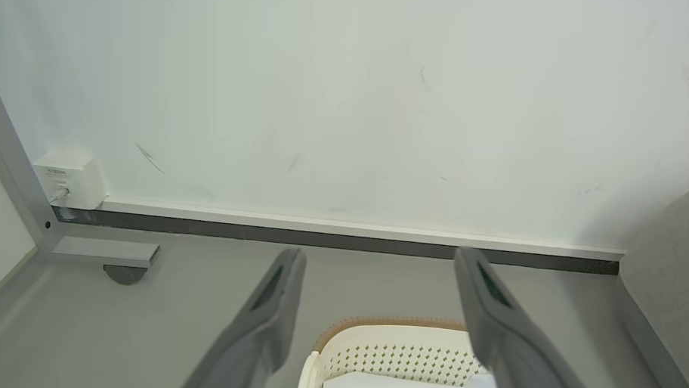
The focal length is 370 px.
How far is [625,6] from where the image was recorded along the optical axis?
0.52m

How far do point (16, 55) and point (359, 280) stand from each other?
69.2 centimetres

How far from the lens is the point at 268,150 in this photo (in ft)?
2.26

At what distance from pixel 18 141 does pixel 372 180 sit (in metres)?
0.55

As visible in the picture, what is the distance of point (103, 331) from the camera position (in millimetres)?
599

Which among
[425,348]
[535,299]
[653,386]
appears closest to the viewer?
[425,348]

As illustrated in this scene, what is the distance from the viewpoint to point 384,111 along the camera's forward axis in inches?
24.88

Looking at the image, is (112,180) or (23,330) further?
(112,180)

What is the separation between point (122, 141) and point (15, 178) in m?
0.17

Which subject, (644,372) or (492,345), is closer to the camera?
(492,345)

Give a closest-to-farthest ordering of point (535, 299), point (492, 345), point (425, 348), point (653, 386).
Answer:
point (492, 345), point (425, 348), point (653, 386), point (535, 299)

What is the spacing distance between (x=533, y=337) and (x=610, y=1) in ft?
2.10

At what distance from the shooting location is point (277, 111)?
2.123 ft

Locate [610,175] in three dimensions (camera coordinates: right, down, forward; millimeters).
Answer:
(506, -37, 664)

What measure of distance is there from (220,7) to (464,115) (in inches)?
16.17

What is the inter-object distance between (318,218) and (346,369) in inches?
13.28

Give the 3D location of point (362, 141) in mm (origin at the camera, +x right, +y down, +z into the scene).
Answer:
(33, -93, 665)

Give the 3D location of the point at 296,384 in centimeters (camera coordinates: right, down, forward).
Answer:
(-7.3, 29.2, 54.5)

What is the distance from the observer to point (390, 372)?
1.674 ft

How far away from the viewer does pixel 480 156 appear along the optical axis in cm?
66.4

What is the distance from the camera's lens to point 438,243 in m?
0.77

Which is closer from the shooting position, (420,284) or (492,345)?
(492,345)

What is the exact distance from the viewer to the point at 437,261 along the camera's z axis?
78.8 centimetres
